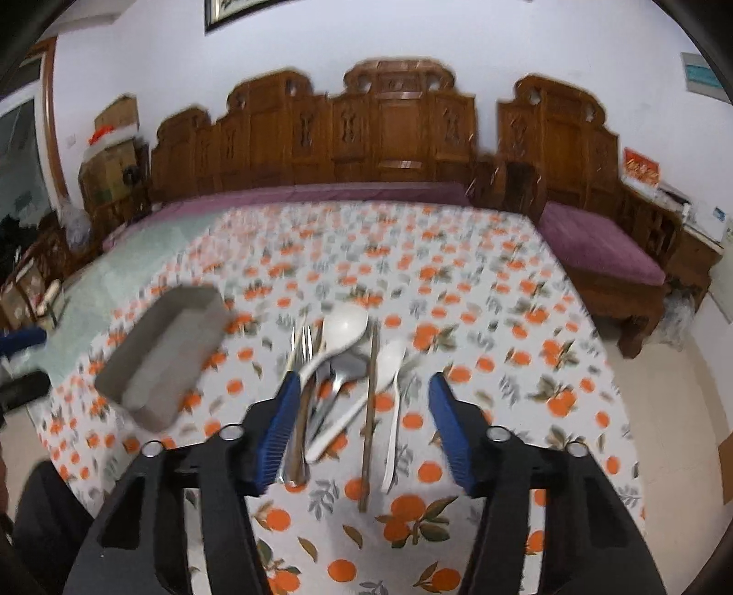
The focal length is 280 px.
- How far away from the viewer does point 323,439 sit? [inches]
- Estimated at 9.2 in.
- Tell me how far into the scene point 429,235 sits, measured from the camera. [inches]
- Looks like 21.2 in.
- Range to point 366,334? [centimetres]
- Looks like 33.8 cm.
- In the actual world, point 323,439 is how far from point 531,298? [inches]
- I get 13.6 in.
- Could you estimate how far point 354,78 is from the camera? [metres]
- I'd estimate 1.011 m.
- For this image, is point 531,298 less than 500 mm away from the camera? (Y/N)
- Y
